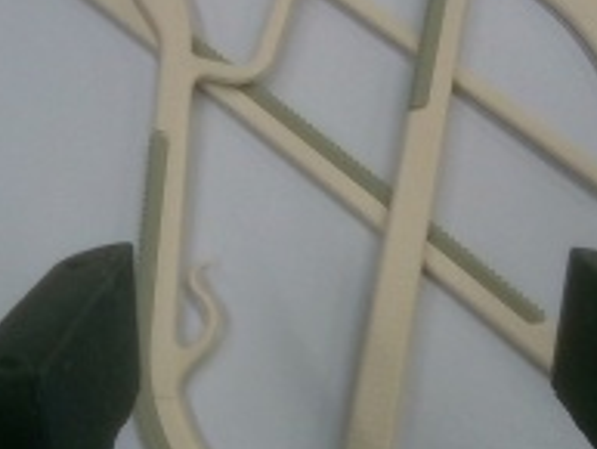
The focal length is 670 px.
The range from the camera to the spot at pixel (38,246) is 7.7 inches.
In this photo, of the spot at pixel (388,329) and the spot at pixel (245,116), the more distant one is the spot at pixel (245,116).
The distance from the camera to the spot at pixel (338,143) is 8.3 inches.
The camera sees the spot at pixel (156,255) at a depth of 7.5 inches.
